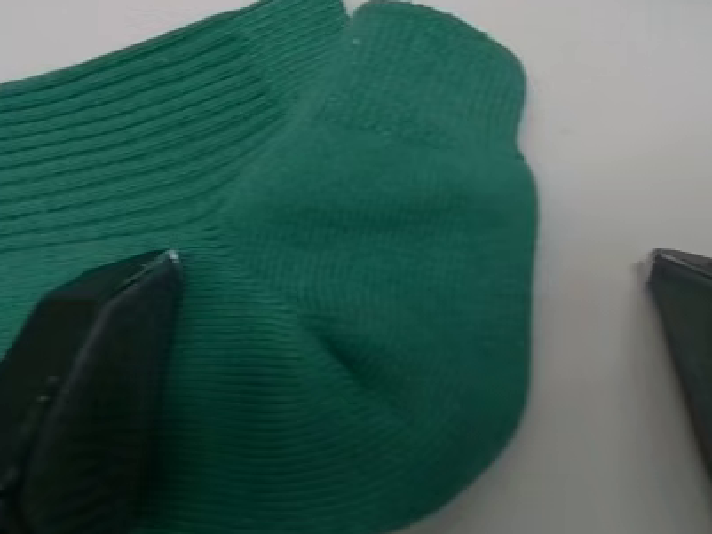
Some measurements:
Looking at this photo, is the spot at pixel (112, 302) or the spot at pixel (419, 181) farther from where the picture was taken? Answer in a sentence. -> Between the spot at pixel (112, 302) and the spot at pixel (419, 181), the one lying at greater depth is the spot at pixel (419, 181).
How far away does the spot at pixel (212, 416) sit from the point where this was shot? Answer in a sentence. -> From the viewpoint of this photo, the spot at pixel (212, 416) is 86mm away.
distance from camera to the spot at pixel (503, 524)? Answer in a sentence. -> From the viewpoint of this photo, the spot at pixel (503, 524) is 85mm away.
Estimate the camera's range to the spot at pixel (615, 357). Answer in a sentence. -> In this image, the depth of the spot at pixel (615, 357) is roughly 96mm.
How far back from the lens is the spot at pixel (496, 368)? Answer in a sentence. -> Seen from the camera, the spot at pixel (496, 368) lies at a depth of 91mm.
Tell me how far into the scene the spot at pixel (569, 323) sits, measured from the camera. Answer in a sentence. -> The range from the camera to the spot at pixel (569, 323) is 98mm.
